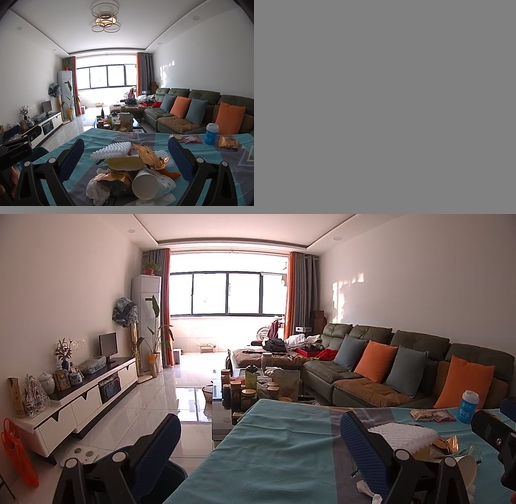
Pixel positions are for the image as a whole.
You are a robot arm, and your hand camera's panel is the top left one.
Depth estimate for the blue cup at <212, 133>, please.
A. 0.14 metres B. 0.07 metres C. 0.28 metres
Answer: C
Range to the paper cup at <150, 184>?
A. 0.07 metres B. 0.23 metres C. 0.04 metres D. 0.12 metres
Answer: D
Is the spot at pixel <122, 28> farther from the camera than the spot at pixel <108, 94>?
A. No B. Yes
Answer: A
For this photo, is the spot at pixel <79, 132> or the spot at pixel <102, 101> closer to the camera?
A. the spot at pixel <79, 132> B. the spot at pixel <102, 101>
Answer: A
